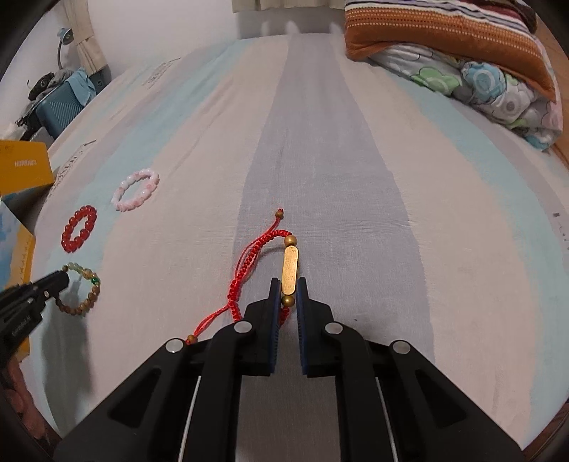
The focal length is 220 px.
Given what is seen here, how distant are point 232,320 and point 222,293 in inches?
0.83

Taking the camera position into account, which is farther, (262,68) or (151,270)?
(262,68)

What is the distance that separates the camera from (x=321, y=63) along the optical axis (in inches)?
18.67

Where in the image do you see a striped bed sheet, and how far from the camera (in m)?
(320, 142), 0.245 m

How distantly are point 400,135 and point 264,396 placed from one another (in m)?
0.333

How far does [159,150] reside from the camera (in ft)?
0.876

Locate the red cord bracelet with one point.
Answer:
(234, 289)

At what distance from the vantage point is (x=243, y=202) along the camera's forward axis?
0.194 m

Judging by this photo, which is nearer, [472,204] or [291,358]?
[291,358]

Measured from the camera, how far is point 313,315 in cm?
8.2

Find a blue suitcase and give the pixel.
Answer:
(60, 107)

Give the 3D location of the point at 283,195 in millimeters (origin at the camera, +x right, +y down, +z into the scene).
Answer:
(-6, -32, 196)

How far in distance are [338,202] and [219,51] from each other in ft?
2.871

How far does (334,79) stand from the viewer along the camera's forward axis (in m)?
0.398

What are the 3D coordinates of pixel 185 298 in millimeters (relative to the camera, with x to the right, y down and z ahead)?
(-79, 50, 146)

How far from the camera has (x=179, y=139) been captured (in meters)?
0.278

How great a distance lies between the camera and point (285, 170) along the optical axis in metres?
0.217

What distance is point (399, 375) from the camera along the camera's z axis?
4.8cm

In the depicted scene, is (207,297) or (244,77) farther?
(244,77)

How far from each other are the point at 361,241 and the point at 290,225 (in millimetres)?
59
